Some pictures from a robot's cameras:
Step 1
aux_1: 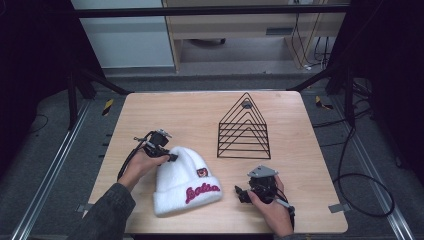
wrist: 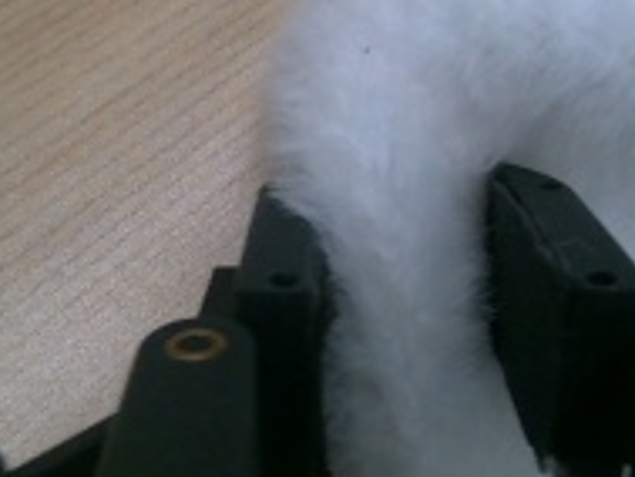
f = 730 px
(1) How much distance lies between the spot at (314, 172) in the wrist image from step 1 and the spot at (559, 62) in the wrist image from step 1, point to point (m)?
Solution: 0.040
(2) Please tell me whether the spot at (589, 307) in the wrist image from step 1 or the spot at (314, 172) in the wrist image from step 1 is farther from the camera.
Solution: spot at (314, 172) in the wrist image from step 1
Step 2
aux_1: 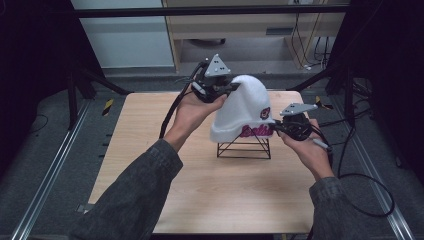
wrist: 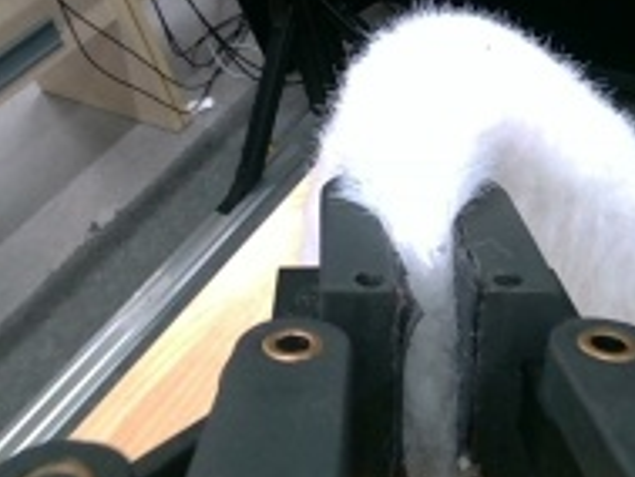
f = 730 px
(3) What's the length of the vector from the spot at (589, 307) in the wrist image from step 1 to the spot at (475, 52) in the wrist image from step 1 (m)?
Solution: 0.046
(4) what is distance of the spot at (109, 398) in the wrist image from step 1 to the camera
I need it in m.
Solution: 0.110
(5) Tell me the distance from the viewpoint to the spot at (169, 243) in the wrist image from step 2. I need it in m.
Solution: 1.474
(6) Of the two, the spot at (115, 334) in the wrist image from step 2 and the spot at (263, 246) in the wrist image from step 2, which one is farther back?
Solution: spot at (115, 334) in the wrist image from step 2
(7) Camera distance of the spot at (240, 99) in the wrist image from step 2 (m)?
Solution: 1.758
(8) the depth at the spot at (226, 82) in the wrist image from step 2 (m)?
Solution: 1.823
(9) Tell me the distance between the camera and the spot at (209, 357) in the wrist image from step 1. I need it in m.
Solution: 0.069
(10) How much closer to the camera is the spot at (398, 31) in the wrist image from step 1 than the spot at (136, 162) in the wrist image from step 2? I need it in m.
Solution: 1.583
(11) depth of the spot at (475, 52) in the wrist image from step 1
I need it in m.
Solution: 0.103
